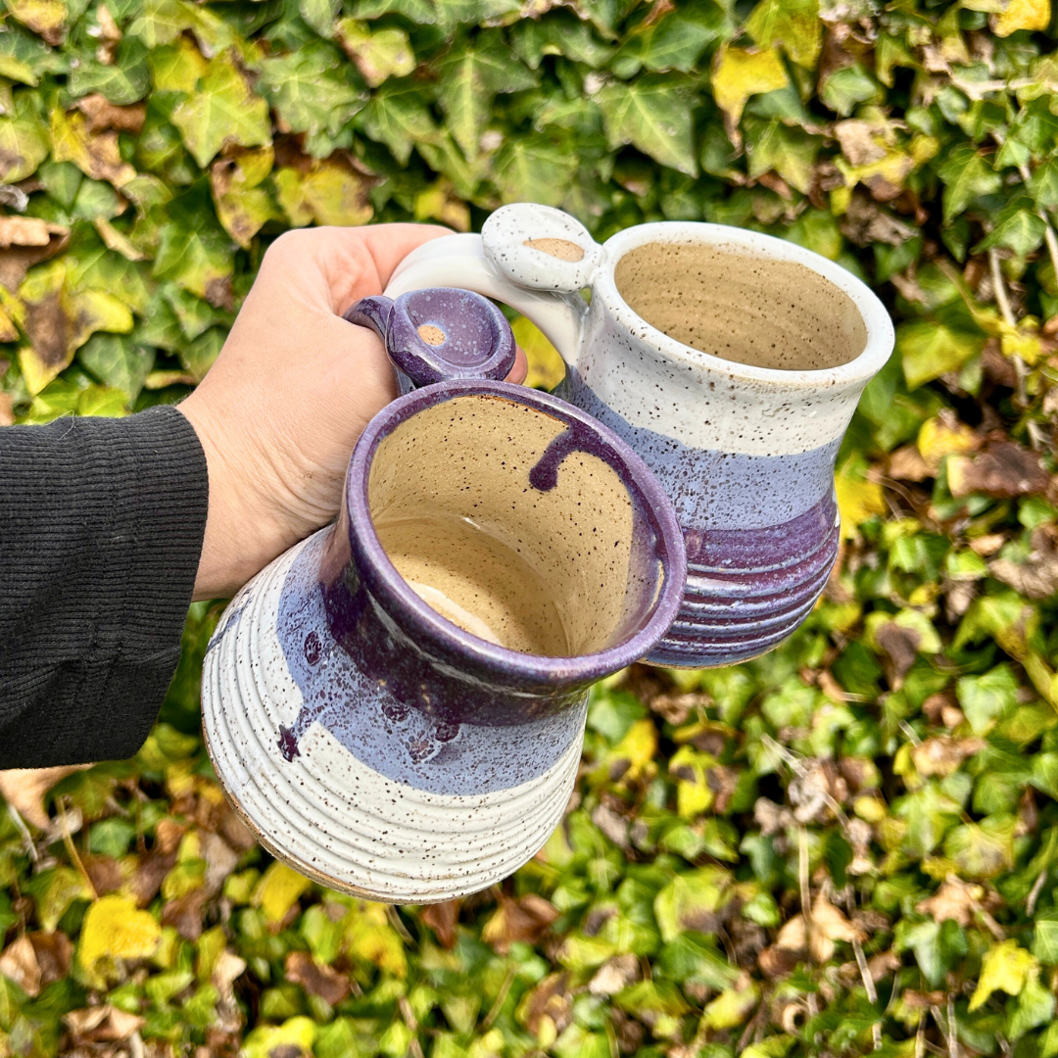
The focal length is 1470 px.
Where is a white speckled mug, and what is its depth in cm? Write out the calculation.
Pixel: (699, 391)
Edge pixels: (530, 204), (827, 577)
Size in the image = √((827 - 530)² + (577 - 204)²) = 477 px
Real size ≈ 12.6 cm
Depth = focal length · real size / size in the image = 1470 · 12.6 / 477 = 38.8 cm
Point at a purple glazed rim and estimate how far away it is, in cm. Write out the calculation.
Pixel: (453, 633)
Edge pixels: (348, 471), (675, 617)
Size in the image = √((675 - 348)² + (617 - 471)²) = 358 px
Real size ≈ 7.8 cm
Depth = focal length · real size / size in the image = 1470 · 7.8 / 358 = 32.0 cm
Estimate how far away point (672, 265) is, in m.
0.421
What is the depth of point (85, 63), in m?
0.512
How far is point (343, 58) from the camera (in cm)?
51.4
